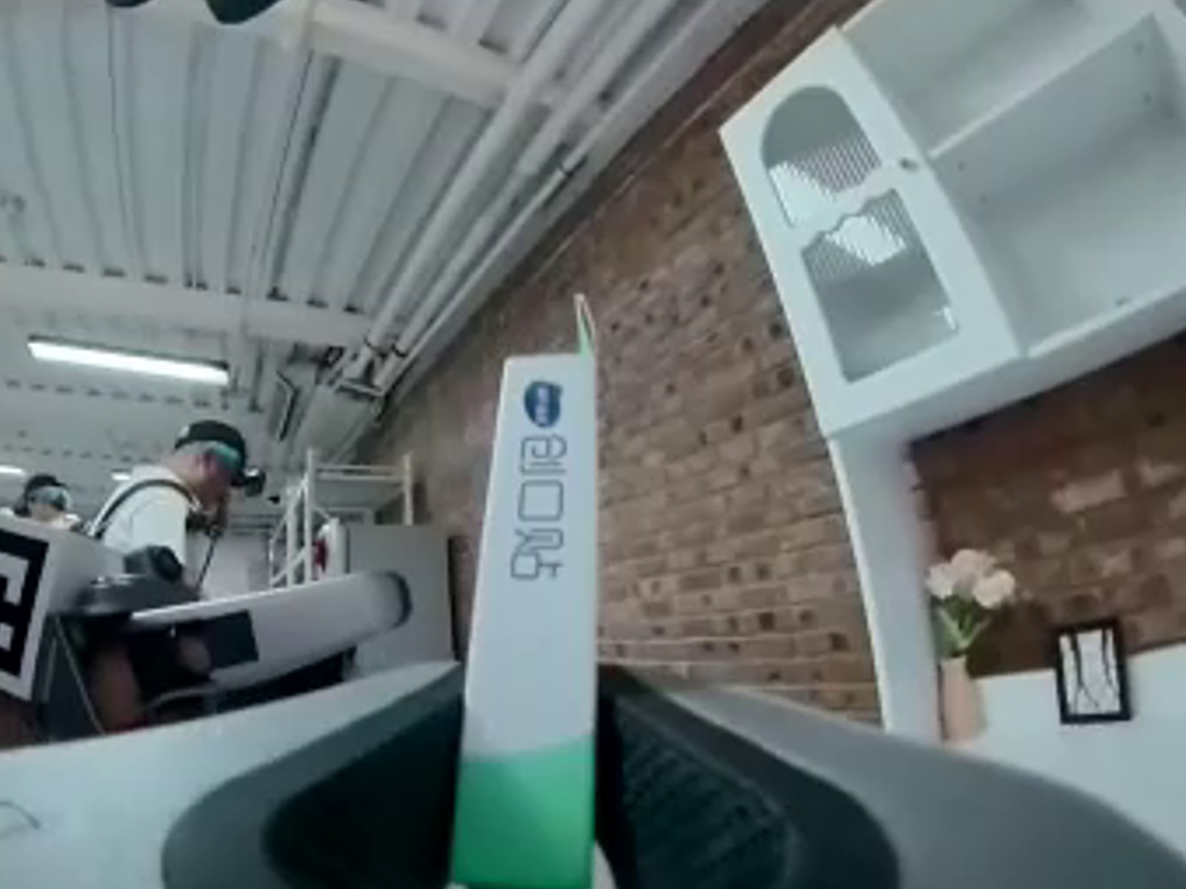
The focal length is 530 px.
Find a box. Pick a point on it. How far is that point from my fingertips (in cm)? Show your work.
Where the fingertips would meet: pixel (509, 654), depth: about 10.7 cm
Box: pixel (533, 628), depth: about 10.0 cm
Ahead = object depth - fingertip depth = 10.0 - 10.7 = -0.7 cm
Right of the fingertips: about 0.5 cm
Down from the fingertips: about -0.9 cm
Straight-line distance = sqrt(ahead^2 + right^2 + down^2) = sqrt((-0.7)^2 + 0.5^2 + (-0.9)^2) = 1.2 cm
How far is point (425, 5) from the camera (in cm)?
157.4
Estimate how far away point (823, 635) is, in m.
1.010
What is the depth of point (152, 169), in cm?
195.9
